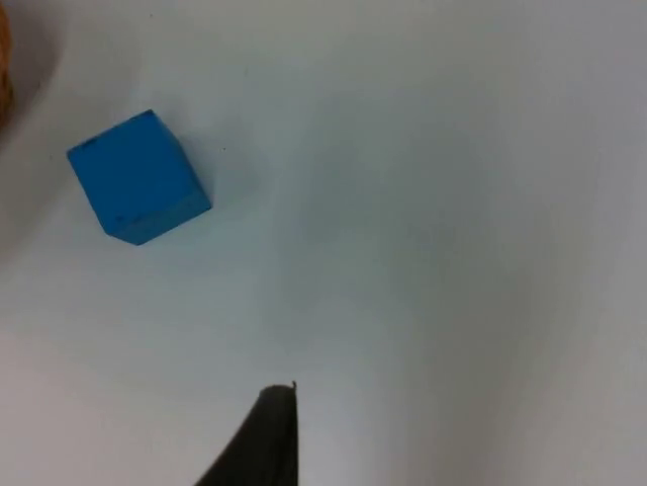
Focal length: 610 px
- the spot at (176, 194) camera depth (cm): 31.1
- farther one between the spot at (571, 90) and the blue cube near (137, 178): spot at (571, 90)
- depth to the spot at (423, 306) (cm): 34.8
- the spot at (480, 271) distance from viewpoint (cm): 35.0
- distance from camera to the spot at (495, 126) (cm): 36.1
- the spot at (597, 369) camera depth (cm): 34.1
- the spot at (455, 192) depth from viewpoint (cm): 35.6
